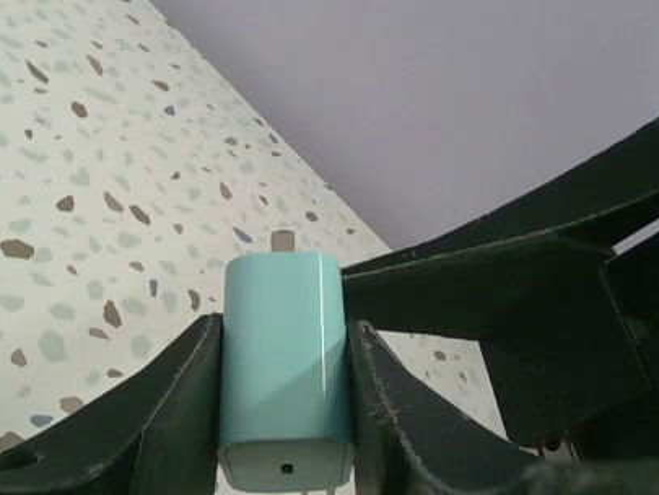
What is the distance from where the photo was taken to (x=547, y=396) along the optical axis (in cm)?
19.0

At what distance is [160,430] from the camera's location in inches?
3.44

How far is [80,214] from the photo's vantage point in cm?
44.7

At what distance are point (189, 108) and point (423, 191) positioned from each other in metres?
0.288

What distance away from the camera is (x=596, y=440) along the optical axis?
7.32 inches

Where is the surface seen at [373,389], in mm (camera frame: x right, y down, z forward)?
(7, 22, 101)

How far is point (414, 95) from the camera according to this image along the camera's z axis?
72.0 centimetres

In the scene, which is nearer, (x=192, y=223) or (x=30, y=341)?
(x=30, y=341)

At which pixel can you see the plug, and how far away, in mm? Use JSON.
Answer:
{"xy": [287, 370], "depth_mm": 128}

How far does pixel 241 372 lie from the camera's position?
128 millimetres

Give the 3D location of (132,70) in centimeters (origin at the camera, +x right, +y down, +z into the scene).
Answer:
(-19.5, -17.5, 61.8)

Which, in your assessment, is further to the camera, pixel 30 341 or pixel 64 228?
pixel 64 228

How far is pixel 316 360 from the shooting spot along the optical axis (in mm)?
129

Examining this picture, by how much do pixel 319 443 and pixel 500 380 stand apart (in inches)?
3.87

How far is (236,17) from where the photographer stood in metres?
0.757

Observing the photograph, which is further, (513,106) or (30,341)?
(513,106)

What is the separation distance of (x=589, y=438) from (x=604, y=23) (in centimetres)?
56.8

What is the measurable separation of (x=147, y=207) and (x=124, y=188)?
0.077 ft
